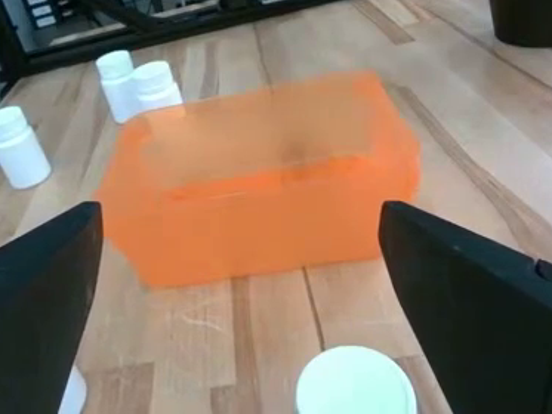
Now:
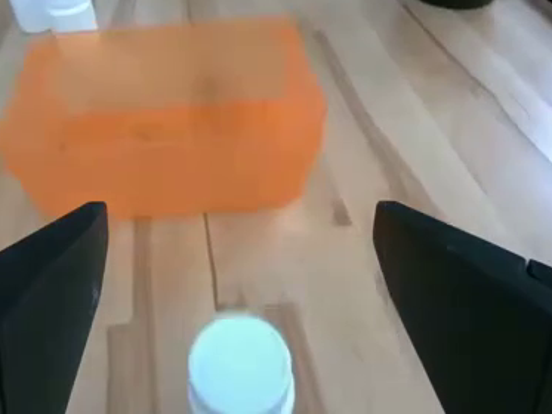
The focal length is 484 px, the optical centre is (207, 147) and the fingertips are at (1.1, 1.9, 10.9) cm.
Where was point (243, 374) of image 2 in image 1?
[356, 402]
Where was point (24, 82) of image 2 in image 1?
[118, 154]
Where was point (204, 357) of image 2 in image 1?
[310, 385]
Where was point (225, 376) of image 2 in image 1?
[336, 404]
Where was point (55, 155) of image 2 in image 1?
[151, 221]
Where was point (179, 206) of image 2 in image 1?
[277, 261]
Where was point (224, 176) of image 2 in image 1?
[318, 221]
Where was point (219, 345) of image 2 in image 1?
[327, 373]
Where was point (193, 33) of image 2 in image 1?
[272, 97]
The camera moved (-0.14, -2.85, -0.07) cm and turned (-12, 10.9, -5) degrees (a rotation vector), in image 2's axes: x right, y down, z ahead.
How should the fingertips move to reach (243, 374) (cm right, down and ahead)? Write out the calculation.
Same point in image 1: (356, 402)
Lens distortion: small
Corrected for the turn = (356, 402) rotated by (12, -10.9, 5) degrees = (236, 284)
Parallax in y = 284 - 374 = -90 px
Pixels from centre = 284 - 147 = 137 px
Depth = (focal length * move down - pixels from centre * move ahead) / parallax = (484 * (-2.85) - 137 * (-0.07)) / (-90) = (-1379.4 - (-9.59)) / (-90) = -1369.81 / (-90) = 15.2 cm
Right of the camera = (x - centre x) * depth / focal length = (243 - 207) * 15.2 / 484 = 1.1 cm
Down from the camera = (y - centre y) * depth / focal length = (374 - 147) * 15.2 / 484 = 7.1 cm
From the fingertips = (right, down, depth) - fingertips = (1.1, 7.1, 15.2) - (1.1, 1.9, 10.9) = (0.0, 5.2, 4.3) cm
Would the fingertips close on that exact spot? no
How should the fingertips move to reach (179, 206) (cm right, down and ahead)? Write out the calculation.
Same point in image 1: (277, 261)
Lens distortion: small
Corrected for the turn = (277, 261) rotated by (12, -10.9, 5) degrees = (178, 158)
Parallax in y = 158 - 206 = -48 px
Pixels from centre = 158 - 147 = 11 px
Depth = (focal length * move down - pixels from centre * move ahead) / parallax = (484 * (-2.85) - 11 * (-0.07)) / (-48) = (-1379.4 - (-0.77)) / (-48) = -1378.63 / (-48) = 28.7 cm
Right of the camera = (x - centre x) * depth / focal length = (179 - 207) * 28.7 / 484 = -1.7 cm
Down from the camera = (y - centre y) * depth / focal length = (206 - 147) * 28.7 / 484 = 3.5 cm
From the fingertips = (right, down, depth) - fingertips = (-1.7, 3.5, 28.7) - (1.1, 1.9, 10.9) = (-2.8, 1.6, 17.8) cm
Would the fingertips close on that exact spot? no
